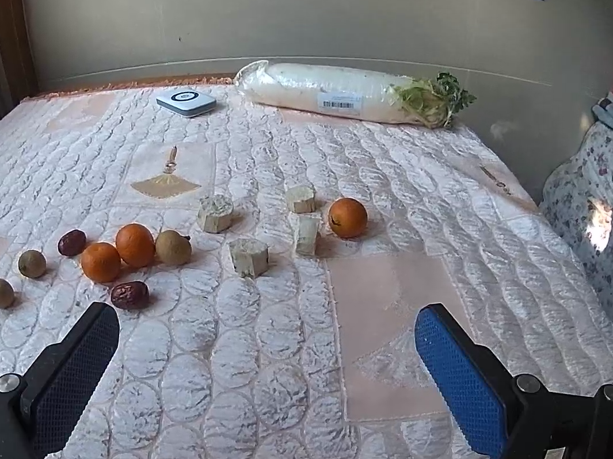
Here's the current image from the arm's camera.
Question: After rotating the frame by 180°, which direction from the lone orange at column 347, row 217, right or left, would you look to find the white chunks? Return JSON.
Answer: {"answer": "right"}

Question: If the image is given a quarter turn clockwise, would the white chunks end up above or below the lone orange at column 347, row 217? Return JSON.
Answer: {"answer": "above"}

